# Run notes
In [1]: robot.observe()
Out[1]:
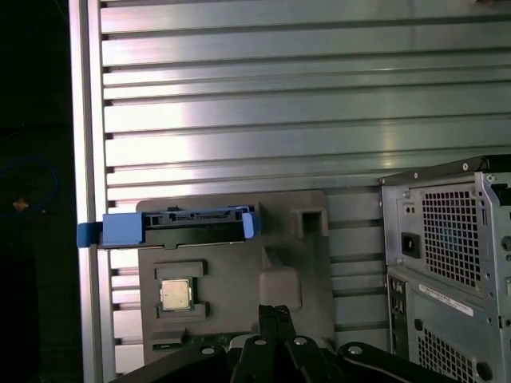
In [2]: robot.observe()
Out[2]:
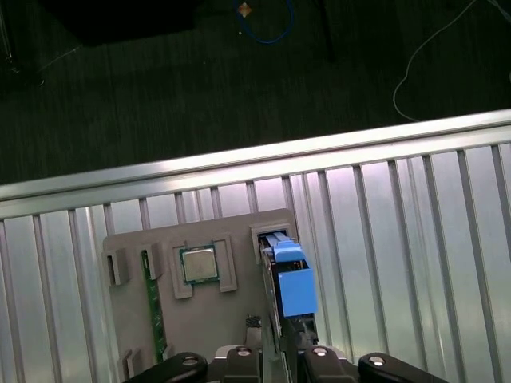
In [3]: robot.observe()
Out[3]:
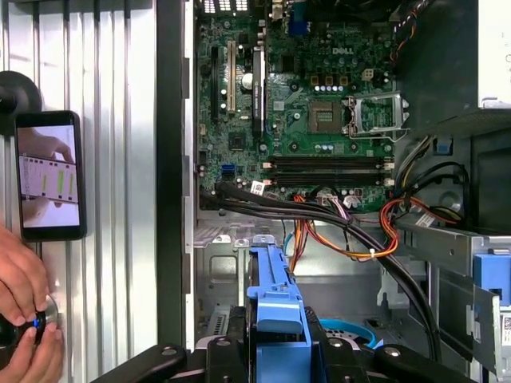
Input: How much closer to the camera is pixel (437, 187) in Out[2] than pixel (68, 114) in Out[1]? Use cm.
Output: 83.6 cm
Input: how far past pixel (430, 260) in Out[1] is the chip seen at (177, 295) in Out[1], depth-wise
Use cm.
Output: roughly 5.2 cm
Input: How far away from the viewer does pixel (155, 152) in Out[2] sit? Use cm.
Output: roughly 115.6 cm
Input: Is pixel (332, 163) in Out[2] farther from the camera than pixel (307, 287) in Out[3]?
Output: no
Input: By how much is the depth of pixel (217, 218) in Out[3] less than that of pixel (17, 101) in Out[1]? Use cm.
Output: 77.7 cm
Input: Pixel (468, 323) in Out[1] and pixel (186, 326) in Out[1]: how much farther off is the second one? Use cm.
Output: roughly 13.2 cm
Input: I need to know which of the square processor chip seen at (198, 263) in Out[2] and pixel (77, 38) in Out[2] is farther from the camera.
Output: pixel (77, 38) in Out[2]
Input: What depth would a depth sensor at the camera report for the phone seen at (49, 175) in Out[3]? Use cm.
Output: roughly 40.0 cm
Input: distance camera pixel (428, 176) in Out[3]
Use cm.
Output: roughly 40.7 cm
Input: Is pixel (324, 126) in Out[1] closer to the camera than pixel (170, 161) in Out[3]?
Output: no
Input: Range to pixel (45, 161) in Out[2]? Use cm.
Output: roughly 115.9 cm
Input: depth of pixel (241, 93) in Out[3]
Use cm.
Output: roughly 39.2 cm
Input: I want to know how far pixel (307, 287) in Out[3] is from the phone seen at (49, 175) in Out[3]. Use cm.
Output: roughly 36.5 cm
